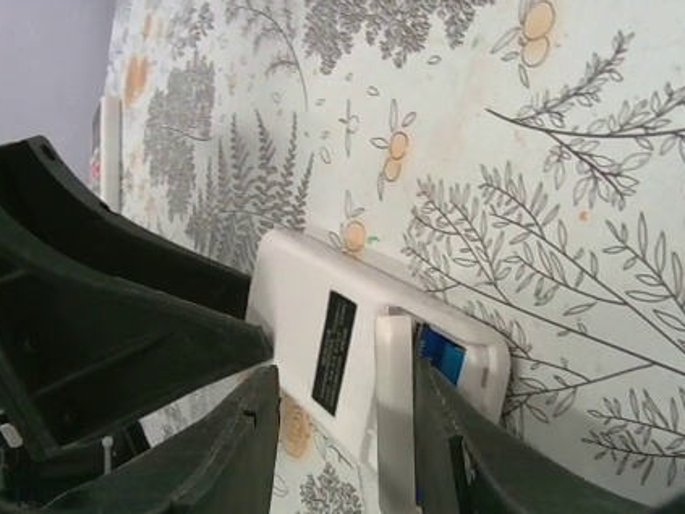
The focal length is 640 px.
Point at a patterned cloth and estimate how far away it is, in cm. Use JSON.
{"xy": [587, 114], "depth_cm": 14.6}
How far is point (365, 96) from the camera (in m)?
0.225
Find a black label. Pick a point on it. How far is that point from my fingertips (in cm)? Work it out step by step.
Where the fingertips would meet: at (346, 382), depth ≈ 14.9 cm
Black label: at (339, 325), depth ≈ 19.7 cm
Forward = object depth - fingertip depth = 19.7 - 14.9 = 4.8 cm
Right of the fingertips ≈ -0.3 cm
Down from the fingertips ≈ -1.2 cm
Straight-line distance = sqrt(forward^2 + right^2 + down^2) = sqrt(4.8^2 + (-0.3)^2 + (-1.2)^2) = 5.0 cm
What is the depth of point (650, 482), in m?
0.128
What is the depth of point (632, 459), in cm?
13.2
